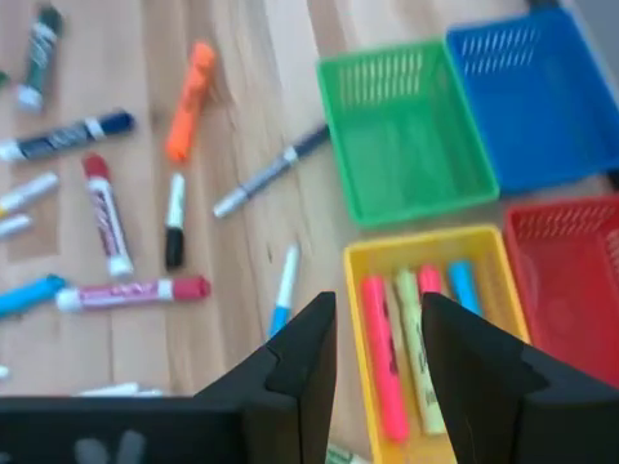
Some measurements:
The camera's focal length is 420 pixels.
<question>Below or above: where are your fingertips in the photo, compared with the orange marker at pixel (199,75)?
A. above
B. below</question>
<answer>B</answer>
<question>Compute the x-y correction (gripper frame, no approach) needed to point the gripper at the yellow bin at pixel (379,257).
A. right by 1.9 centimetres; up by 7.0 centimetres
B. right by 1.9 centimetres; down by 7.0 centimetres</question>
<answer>B</answer>
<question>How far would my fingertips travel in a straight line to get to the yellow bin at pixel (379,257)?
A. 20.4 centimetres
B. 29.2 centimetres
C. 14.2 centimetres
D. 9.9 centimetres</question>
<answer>A</answer>
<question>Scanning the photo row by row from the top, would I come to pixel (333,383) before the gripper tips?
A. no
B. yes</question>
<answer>A</answer>
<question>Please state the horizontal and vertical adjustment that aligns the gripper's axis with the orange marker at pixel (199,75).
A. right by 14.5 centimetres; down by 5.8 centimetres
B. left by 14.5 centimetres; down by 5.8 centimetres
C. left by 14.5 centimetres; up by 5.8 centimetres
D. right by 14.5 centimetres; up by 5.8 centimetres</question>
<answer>C</answer>
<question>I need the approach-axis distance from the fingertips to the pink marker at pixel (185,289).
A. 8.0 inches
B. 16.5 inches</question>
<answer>A</answer>
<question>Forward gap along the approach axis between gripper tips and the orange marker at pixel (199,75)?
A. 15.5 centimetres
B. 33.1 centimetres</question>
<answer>B</answer>
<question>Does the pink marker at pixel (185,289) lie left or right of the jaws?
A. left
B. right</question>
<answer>A</answer>
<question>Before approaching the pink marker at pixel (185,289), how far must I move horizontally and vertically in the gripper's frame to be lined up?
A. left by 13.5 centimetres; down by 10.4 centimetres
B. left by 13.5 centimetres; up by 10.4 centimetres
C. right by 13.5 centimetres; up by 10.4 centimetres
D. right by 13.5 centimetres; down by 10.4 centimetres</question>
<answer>A</answer>
